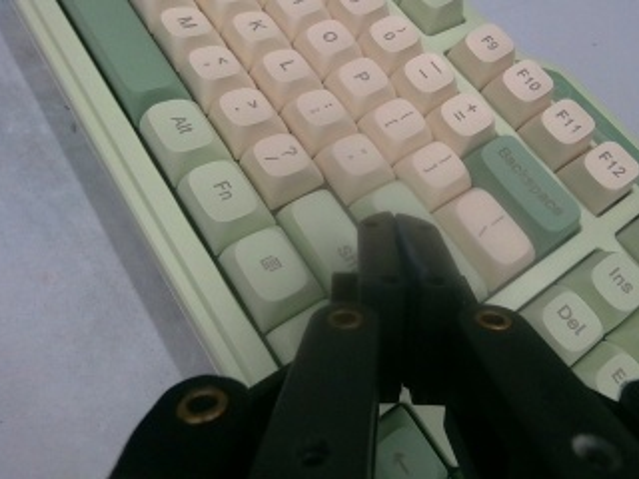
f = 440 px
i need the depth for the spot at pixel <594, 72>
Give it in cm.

Estimated at 20.7 cm.

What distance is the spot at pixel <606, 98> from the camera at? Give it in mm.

Roughly 199 mm from the viewpoint.

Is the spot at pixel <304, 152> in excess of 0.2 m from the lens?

no

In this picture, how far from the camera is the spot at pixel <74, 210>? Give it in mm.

136 mm, roughly.

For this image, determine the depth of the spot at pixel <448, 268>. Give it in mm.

Depth: 80 mm.

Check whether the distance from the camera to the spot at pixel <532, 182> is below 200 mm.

yes

